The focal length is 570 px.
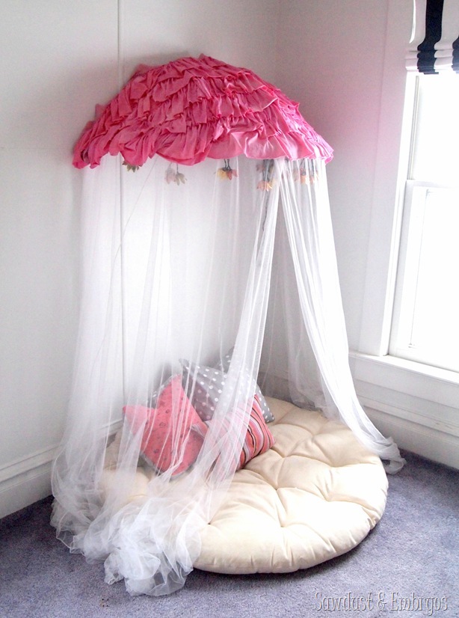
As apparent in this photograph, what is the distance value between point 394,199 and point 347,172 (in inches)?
11.3

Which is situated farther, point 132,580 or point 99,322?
point 99,322

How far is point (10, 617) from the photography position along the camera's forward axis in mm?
1782

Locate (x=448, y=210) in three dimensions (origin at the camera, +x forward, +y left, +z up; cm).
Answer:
(262, -101, 45)

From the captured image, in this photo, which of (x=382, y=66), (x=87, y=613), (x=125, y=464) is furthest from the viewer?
(x=382, y=66)

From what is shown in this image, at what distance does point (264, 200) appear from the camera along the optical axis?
212cm

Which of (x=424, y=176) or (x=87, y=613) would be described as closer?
(x=87, y=613)

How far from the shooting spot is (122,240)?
2.32 metres

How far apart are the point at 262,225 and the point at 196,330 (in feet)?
1.56

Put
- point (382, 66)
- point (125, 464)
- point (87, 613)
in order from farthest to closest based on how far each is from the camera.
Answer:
point (382, 66)
point (125, 464)
point (87, 613)

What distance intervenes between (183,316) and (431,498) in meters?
1.31

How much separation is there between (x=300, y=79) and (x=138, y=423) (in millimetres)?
1865

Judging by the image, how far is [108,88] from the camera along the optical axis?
7.37 feet

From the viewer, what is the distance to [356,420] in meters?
2.60

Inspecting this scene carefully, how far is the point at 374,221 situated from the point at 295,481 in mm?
1245

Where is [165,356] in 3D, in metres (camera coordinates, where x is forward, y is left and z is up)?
(2.23, 0.25, -0.19)

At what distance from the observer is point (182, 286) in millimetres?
2133

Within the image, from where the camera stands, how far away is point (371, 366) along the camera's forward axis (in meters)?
2.81

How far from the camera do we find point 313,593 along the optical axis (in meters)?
1.88

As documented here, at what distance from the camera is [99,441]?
7.43 ft

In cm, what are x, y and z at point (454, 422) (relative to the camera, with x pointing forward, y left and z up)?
(259, -102, -51)

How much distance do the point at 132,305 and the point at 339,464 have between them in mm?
1125

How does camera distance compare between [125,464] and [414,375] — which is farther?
[414,375]
